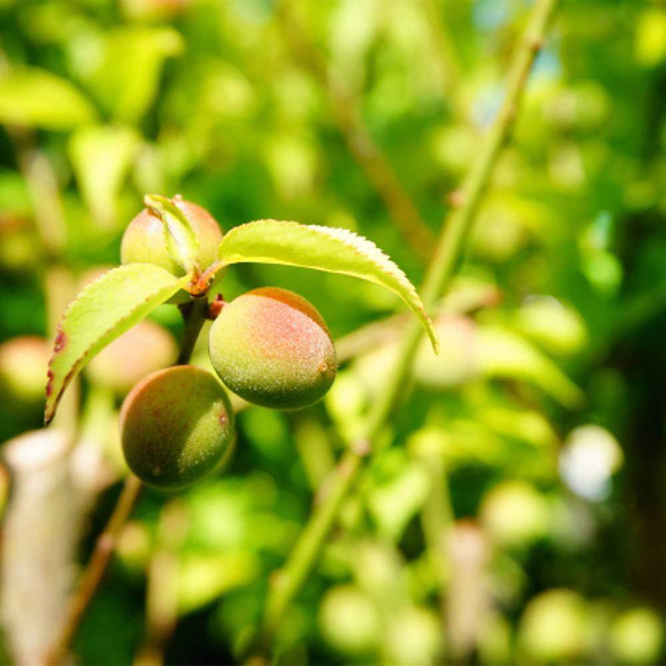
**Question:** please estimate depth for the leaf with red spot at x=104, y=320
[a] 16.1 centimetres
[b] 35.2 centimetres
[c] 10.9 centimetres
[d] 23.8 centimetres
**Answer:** d

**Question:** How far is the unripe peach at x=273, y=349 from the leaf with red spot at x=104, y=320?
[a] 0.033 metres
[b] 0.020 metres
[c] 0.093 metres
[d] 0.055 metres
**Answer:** a

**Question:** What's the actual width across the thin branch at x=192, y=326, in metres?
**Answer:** 0.003 metres.

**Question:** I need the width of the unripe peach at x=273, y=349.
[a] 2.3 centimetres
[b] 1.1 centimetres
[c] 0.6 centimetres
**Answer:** a

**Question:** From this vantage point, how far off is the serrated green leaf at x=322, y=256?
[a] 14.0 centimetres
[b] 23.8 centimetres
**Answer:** b

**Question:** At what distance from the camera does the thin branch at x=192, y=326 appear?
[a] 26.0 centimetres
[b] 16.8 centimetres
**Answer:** a

